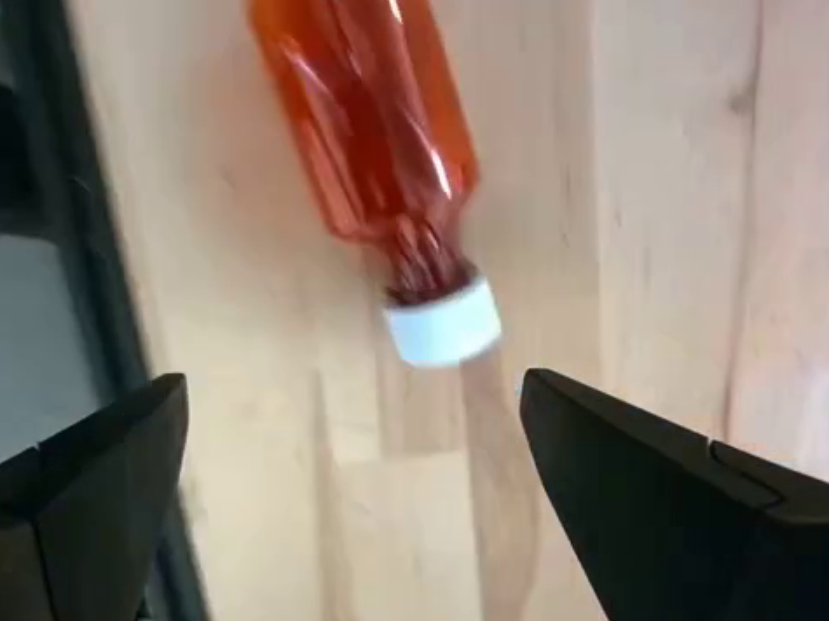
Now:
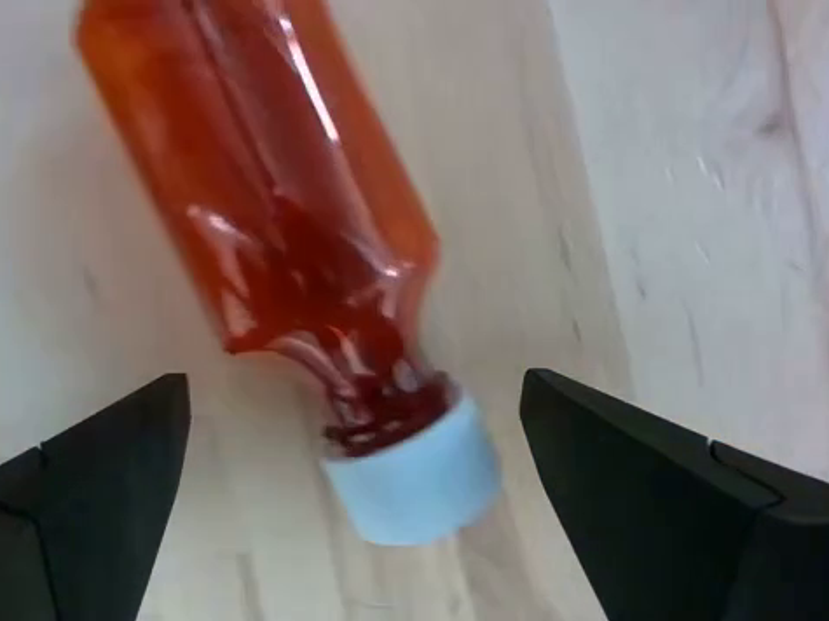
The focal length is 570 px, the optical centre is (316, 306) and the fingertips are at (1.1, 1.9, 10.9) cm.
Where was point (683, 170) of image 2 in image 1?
[666, 130]
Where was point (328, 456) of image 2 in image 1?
[384, 304]
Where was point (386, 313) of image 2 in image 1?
[441, 216]
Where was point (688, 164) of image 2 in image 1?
[670, 127]
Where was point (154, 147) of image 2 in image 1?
[292, 70]
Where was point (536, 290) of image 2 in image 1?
[543, 209]
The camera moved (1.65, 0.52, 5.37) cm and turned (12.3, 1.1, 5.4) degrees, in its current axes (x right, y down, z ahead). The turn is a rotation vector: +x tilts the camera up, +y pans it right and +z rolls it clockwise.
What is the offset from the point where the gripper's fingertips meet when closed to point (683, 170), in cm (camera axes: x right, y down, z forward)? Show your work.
Match in image 1: (666, 130)
Lens distortion: small
Without the rotation = (666, 130) rotated by (-12.3, -1.1, -5.4) degrees = (624, 229)
Disparity in x = 624 - 683 = -59 px
Pixels from centre = 624 - 316 = 308 px
Depth = (focal length * move right - pixels from centre * move ahead) / disparity = (570 * 1.65 - 308 * 5.37) / (-59) = (940.5 - 1653.96) / (-59) = -713.46 / (-59) = 12.1 cm
Right of the camera = (x - centre x) * depth / focal length = (683 - 316) * 12.1 / 570 = 7.8 cm
Down from the camera = (y - centre y) * depth / focal length = (170 - 306) * 12.1 / 570 = -2.9 cm
From the fingertips = (right, down, depth) - fingertips = (7.8, -2.9, 12.1) - (1.1, 1.9, 10.9) = (6.7, -4.8, 1.2) cm
Would the fingertips close on that exact spot? no
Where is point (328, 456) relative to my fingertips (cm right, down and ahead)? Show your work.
Match in image 1: (384, 304)
Lens distortion: small
Without the rotation = (384, 304) rotated by (-12.3, -1.1, -5.4) degrees = (380, 422)
Disparity in x = 380 - 328 = 52 px
Pixels from centre = 380 - 316 = 64 px
Depth = (focal length * move right - pixels from centre * move ahead) / disparity = (570 * 1.65 - 64 * 5.37) / 52 = (940.5 - 343.68) / 52 = 596.82 / 52 = 11.5 cm
Right of the camera = (x - centre x) * depth / focal length = (328 - 316) * 11.5 / 570 = 0.2 cm
Down from the camera = (y - centre y) * depth / focal length = (456 - 306) * 11.5 / 570 = 3.0 cm
From the fingertips = (right, down, depth) - fingertips = (0.2, 3.0, 11.5) - (1.1, 1.9, 10.9) = (-0.9, 1.1, 0.6) cm
Would the fingertips close on that exact spot? maybe
